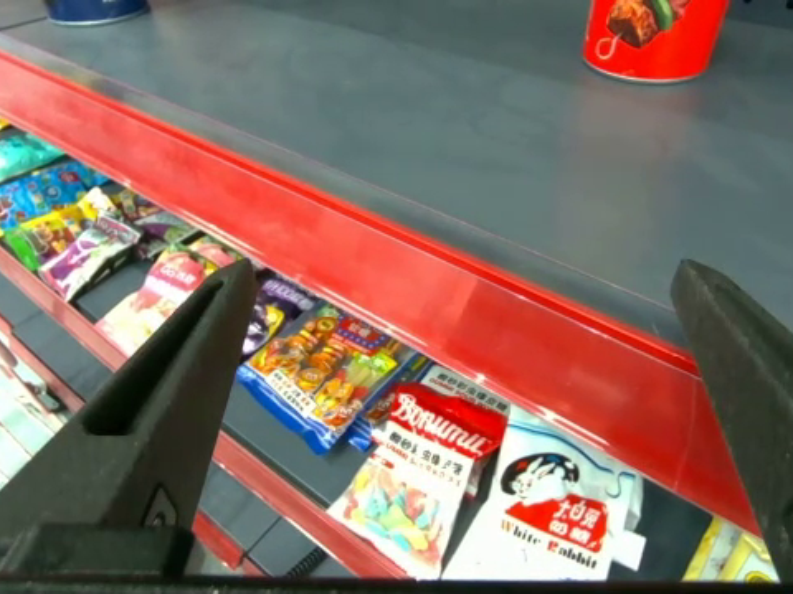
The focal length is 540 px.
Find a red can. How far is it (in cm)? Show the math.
Location: (650, 35)
Edge pixels: (585, 41), (716, 41)
Size in the image = 716 - 585 = 131 px
Actual size ≈ 6.4 cm
Distance from the camera = focal length · actual size / size in the image = 540 · 6.4 / 131 = 26.4 cm
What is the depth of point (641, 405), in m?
0.159
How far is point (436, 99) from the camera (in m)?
0.270
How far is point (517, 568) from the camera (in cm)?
48.7
